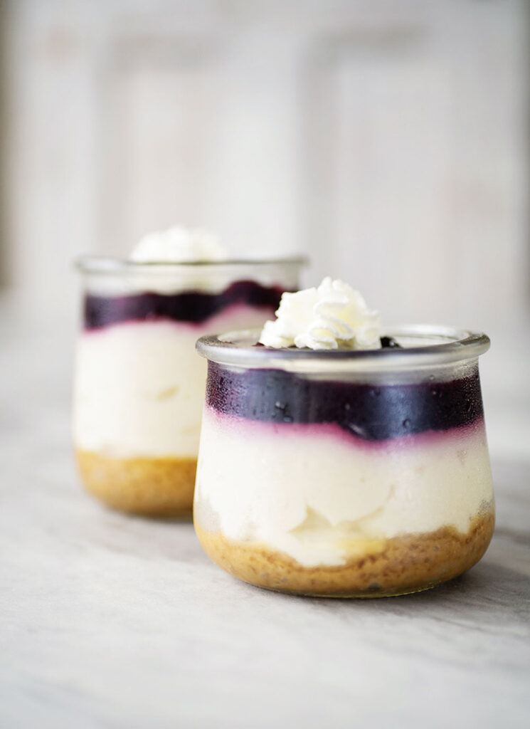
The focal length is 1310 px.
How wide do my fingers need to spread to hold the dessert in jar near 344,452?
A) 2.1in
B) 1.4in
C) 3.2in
C)

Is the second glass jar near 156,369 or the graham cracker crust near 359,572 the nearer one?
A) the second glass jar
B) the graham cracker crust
B)

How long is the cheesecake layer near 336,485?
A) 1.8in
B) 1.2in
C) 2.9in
C)

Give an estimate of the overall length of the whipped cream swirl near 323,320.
1.2in

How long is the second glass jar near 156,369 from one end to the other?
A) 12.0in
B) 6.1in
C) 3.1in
C)

